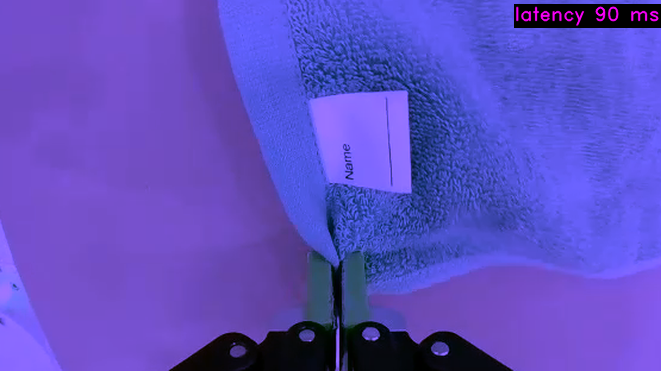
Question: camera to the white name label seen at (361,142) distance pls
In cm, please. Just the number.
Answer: 13.5

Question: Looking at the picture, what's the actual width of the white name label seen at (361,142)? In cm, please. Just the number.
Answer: 2.9

